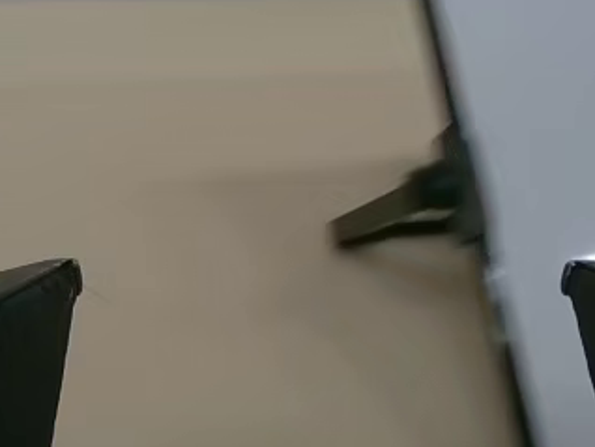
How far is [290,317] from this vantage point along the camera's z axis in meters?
0.267

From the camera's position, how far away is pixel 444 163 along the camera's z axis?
0.212 metres

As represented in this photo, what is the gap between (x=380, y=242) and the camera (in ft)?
1.011

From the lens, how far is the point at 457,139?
21.4 cm

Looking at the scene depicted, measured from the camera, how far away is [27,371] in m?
0.079

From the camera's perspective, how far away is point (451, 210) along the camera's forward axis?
0.212 metres

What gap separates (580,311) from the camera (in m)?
0.104
